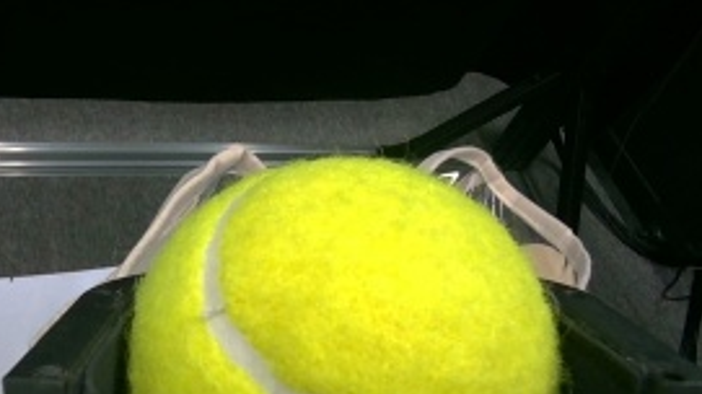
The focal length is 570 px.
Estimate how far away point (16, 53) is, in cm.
112.7
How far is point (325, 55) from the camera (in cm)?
128.7
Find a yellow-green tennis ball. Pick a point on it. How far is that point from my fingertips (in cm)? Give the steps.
Where the fingertips would meet: at (328, 312), depth ≈ 11.2 cm
Yellow-green tennis ball: at (343, 348), depth ≈ 6.6 cm
Forward = object depth - fingertip depth = 6.6 - 11.2 = -4.6 cm
Right of the fingertips ≈ -0.2 cm
Down from the fingertips ≈ 0.2 cm
Total distance = sqrt(forward^2 + right^2 + down^2) = sqrt((-4.6)^2 + (-0.2)^2 + 0.2^2) = 4.6 cm
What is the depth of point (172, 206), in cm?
19.6
